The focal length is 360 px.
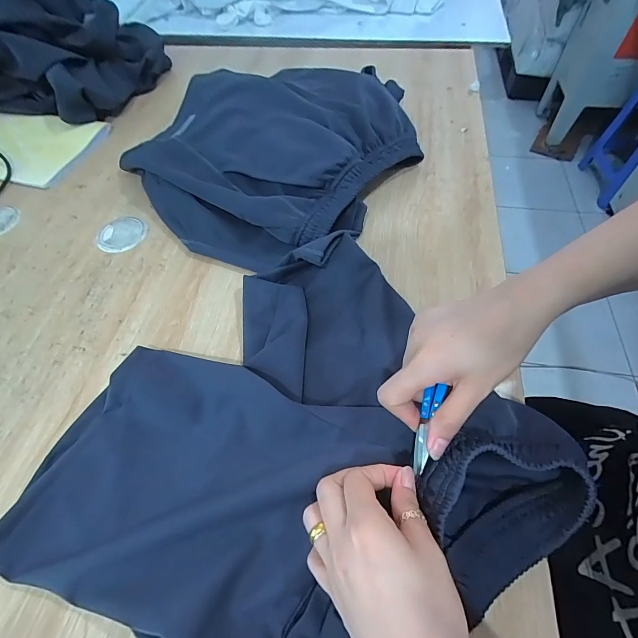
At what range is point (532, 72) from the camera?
1.968 m

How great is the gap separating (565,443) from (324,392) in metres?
0.193

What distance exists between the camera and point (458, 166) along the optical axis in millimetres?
539

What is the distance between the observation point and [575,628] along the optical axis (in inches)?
9.80

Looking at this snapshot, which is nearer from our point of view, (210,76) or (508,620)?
(508,620)

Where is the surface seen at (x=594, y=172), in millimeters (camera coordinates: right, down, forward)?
(1294, -688, 1682)

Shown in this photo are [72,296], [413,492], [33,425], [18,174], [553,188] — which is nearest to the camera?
[413,492]

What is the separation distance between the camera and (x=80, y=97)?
58.8 centimetres

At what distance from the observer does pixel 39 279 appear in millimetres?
450

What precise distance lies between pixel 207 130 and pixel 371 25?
2.130ft

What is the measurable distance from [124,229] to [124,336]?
17.5 centimetres

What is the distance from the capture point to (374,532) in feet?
0.644

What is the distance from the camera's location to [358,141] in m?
0.491

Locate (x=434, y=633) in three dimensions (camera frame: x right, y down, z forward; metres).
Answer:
(0.054, 0.148, 0.168)

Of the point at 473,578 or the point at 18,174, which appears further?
the point at 18,174

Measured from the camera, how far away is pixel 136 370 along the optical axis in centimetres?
35.1

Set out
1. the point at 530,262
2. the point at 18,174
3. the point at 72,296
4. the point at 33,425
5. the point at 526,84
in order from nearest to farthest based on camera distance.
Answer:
the point at 33,425
the point at 72,296
the point at 18,174
the point at 530,262
the point at 526,84

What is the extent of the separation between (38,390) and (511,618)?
0.459m

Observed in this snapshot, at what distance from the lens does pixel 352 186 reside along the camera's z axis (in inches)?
17.96

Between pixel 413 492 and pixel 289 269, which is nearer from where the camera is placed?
pixel 413 492

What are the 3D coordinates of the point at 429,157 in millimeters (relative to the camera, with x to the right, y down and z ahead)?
(168, -246, 544)

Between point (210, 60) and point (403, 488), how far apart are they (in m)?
0.931

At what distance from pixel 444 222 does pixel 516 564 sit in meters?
0.375
